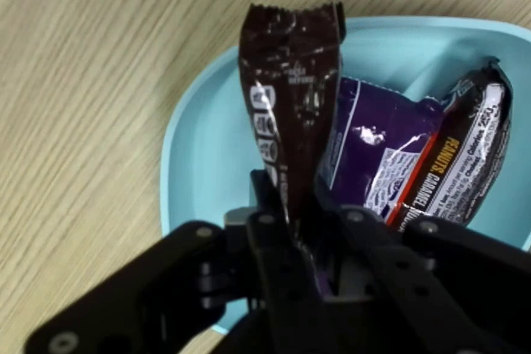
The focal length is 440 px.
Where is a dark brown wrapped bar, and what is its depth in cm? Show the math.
Position in the image: (295, 60)
Edge pixels: (247, 111), (334, 118)
Apparent size = sqrt((334 - 247)^2 + (118 - 111)^2) = 87 px
Real size ≈ 2.5 cm
Distance = focal length * real size / apparent size = 440 * 2.5 / 87 = 12.6 cm
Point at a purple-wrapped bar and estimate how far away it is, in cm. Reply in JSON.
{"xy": [372, 143], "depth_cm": 19.4}
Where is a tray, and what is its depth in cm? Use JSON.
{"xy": [198, 151], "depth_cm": 23.2}
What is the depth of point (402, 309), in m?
0.085
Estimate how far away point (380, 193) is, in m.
0.206
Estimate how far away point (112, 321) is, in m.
0.090
